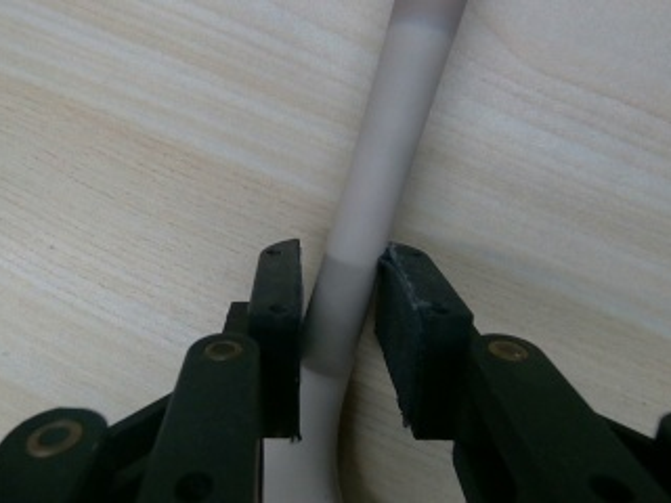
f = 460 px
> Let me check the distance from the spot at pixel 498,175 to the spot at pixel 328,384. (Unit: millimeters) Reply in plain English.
The spot at pixel 328,384 lies at a distance from the spot at pixel 498,175 of about 67 millimeters.
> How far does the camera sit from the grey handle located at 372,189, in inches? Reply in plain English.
The grey handle located at 372,189 is at a depth of 3.5 inches.
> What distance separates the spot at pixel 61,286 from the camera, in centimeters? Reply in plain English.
The spot at pixel 61,286 lies at roughly 12.3 centimeters from the camera.
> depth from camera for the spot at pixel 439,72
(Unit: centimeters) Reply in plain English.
Along the camera's viewing axis, the spot at pixel 439,72 is 9.2 centimeters out.
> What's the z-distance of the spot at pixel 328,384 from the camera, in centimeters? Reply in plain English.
The spot at pixel 328,384 sits 9.2 centimeters from the camera.
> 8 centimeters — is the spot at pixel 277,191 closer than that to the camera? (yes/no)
No.
